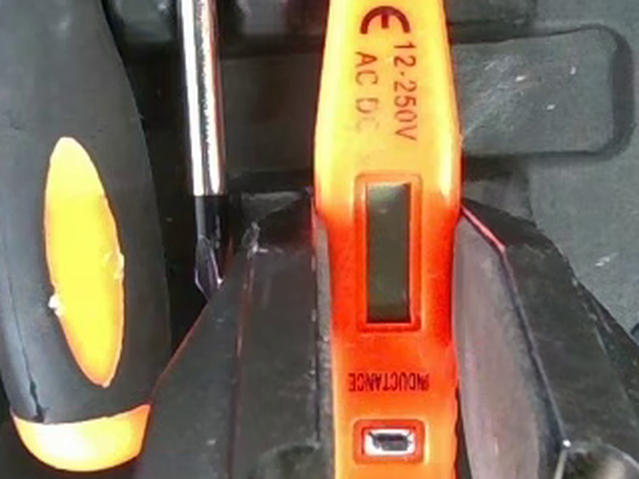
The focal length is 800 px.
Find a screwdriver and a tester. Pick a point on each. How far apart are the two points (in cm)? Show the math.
Screwdriver: at (52, 222), depth ≈ 9.2 cm
Tester: at (382, 204), depth ≈ 8.9 cm
Gap across the image ≈ 3.8 cm
Depth gap = 9.2 - 8.9 = 0.3 cm
Straight-line distance = √(gap across the image² + depth gap²) = √(3.8² + 0.3²) = 3.8 cm
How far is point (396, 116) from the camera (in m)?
0.088
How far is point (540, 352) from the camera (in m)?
0.066
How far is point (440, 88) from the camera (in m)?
0.088
